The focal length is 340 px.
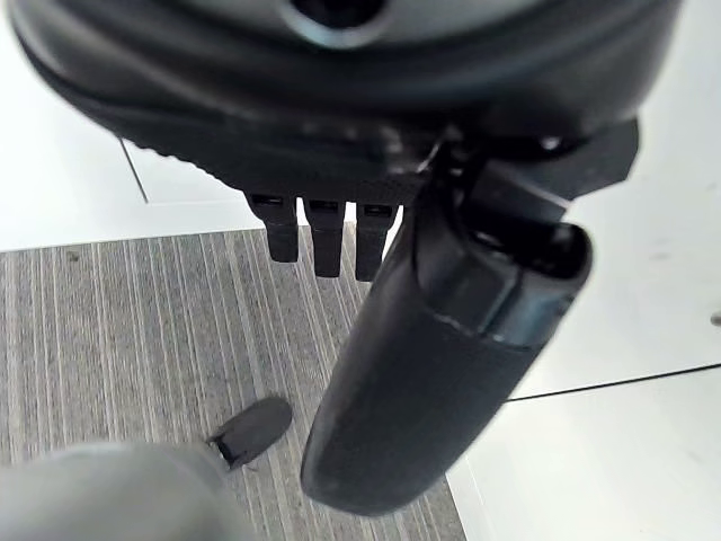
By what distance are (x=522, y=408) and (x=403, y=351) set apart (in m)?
0.417

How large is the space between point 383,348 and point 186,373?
62.3 cm

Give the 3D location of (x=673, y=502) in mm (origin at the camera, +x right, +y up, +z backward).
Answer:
(237, -173, -266)

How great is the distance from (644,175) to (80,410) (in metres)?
0.741

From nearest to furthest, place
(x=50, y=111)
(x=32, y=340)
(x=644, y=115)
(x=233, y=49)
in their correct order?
(x=233, y=49)
(x=644, y=115)
(x=50, y=111)
(x=32, y=340)

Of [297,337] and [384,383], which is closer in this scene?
[384,383]

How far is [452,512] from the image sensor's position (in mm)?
625

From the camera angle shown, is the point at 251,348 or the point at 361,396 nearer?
the point at 361,396

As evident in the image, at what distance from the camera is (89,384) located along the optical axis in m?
0.527

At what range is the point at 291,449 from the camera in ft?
1.931

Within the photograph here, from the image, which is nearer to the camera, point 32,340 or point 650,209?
point 650,209

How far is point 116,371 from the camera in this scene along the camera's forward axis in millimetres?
544

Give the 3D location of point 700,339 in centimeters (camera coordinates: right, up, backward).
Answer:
(22.0, -3.8, -22.9)

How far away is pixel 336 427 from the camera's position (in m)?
0.077

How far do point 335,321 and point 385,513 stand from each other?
2.009 feet

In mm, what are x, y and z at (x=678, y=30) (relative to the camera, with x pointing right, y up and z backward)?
(188, 156, -204)

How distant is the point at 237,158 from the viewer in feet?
0.217

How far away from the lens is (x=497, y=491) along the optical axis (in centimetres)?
50.5

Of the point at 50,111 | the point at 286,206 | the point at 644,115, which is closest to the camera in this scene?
the point at 286,206

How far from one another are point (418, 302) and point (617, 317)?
29.3cm

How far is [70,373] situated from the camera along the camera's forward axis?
20.64 inches

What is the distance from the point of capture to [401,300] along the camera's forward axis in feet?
0.203

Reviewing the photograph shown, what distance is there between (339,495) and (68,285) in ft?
2.268
